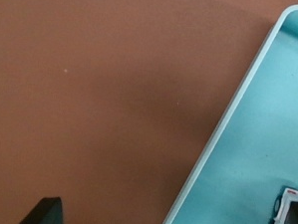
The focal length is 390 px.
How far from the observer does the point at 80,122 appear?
433mm

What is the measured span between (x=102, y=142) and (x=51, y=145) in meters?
0.056

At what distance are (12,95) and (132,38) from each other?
14.5 cm

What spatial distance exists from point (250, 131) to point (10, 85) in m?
0.262

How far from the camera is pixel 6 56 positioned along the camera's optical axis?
43.3cm

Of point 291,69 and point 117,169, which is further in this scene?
point 117,169

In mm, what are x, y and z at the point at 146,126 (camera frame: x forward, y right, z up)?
(422, -2, -15)

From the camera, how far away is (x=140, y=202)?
44.0 centimetres

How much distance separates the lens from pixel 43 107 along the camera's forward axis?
437 mm

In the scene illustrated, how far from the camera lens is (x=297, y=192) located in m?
0.396

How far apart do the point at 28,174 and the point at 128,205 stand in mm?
115

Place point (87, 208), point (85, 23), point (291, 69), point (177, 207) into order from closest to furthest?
point (177, 207) → point (291, 69) → point (85, 23) → point (87, 208)

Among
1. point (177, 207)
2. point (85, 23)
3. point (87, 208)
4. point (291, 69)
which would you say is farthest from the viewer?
point (87, 208)

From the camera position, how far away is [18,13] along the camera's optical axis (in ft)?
1.382

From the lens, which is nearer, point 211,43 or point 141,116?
point 211,43

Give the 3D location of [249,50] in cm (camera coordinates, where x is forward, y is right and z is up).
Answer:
(38.8, 10.4, 6.4)

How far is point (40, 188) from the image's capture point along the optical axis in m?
0.456

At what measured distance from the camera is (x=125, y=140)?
1.407ft

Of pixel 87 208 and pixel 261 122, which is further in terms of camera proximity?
pixel 87 208

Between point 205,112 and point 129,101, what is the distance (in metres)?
0.082

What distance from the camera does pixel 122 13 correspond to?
40.3 cm

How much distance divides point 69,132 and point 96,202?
83mm

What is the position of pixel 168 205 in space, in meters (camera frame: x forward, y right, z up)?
(0.435, 0.022, -0.101)
